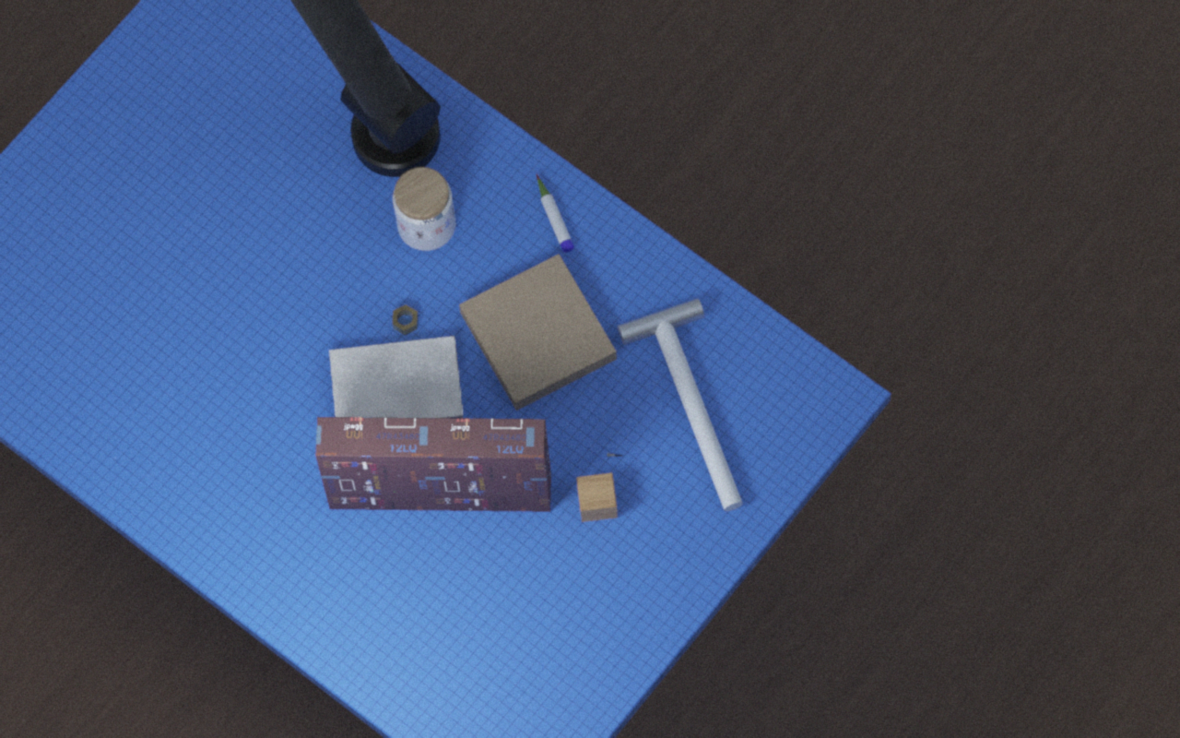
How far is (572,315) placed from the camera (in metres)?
5.352

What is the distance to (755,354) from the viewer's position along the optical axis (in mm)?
5358

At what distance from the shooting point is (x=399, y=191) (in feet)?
17.498

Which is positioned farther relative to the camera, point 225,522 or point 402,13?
point 402,13

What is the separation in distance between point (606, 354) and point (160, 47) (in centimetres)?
75.2

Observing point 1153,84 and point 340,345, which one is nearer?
point 340,345

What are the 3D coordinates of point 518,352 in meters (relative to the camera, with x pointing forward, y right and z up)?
(5.336, -0.092, 0.021)

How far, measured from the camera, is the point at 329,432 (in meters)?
5.120

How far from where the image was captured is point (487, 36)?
6.235 metres

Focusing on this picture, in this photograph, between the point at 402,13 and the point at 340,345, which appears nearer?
the point at 340,345

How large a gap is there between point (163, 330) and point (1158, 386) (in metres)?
1.507

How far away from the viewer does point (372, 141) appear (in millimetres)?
5444

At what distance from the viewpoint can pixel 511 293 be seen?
5.366 meters

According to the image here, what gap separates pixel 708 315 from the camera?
5379mm

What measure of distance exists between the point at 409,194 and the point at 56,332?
499 mm

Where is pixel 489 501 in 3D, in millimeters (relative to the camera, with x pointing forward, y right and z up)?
(5254, -127, -168)

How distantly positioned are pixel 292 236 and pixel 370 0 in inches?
35.90
